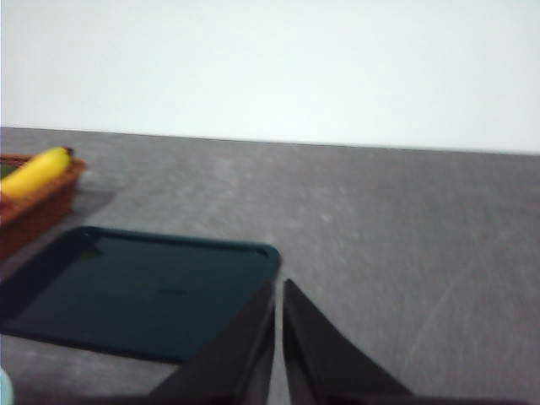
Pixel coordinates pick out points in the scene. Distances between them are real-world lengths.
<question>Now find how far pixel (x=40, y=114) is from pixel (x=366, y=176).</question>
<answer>About 0.698 m</answer>
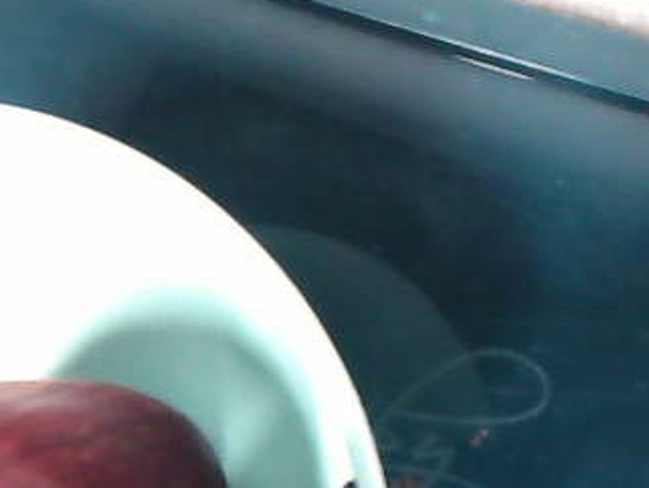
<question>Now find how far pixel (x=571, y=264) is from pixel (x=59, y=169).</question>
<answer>About 0.081 m</answer>
